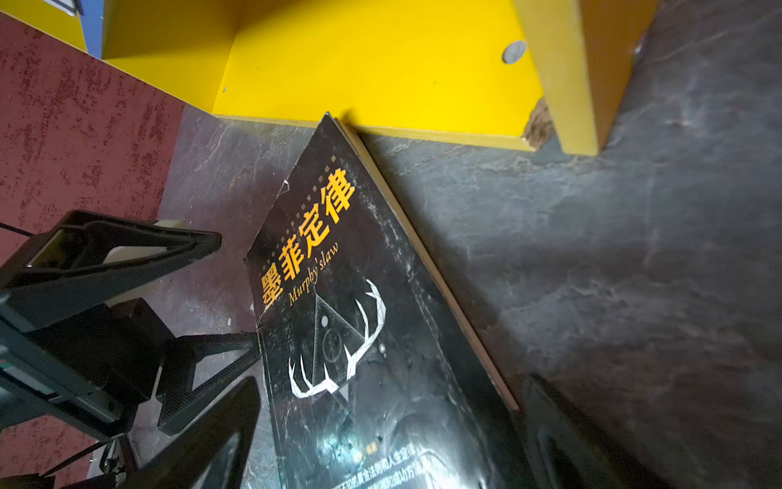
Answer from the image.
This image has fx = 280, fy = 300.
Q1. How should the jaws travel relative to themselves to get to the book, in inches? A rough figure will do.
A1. Head 0 inches right, 1 inch down and 1 inch forward.

